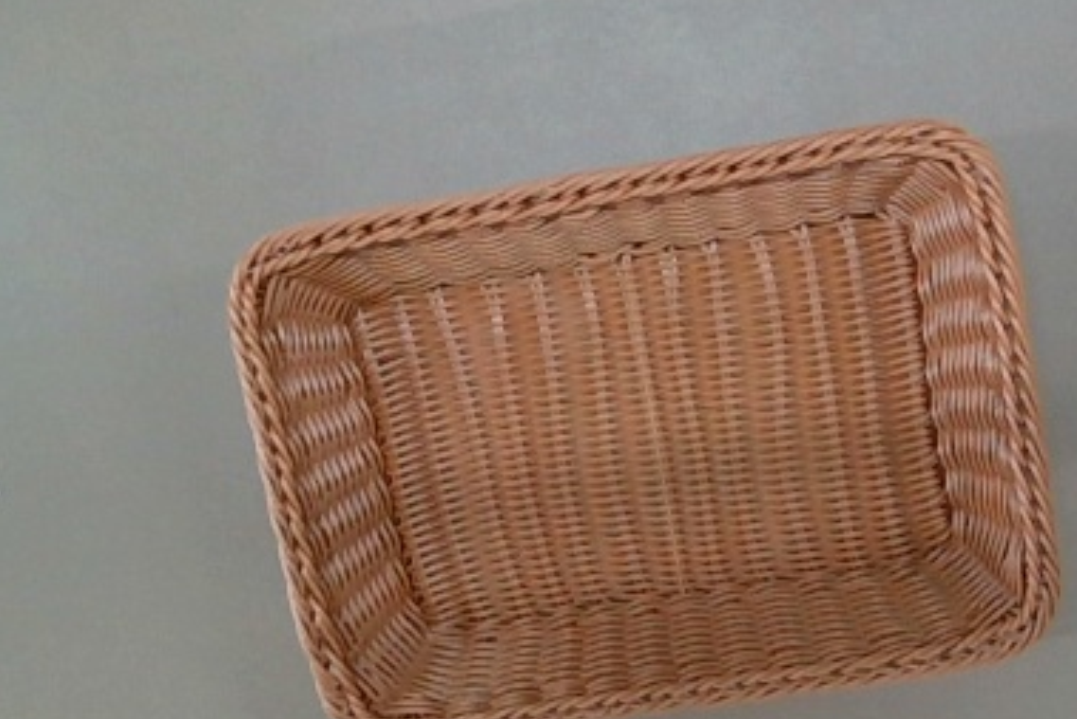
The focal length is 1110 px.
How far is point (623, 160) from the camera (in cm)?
53.0
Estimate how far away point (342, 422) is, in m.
0.530
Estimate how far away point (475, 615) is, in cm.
56.1
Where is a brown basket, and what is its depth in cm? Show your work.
Location: (677, 433)
Edges: (271, 501), (1031, 378)
Apparent size = √((1031 − 271)² + (501 − 378)²) = 770 px
Actual size ≈ 33.9 cm
Depth = focal length × actual size / apparent size = 1110 × 33.9 / 770 = 48.9 cm
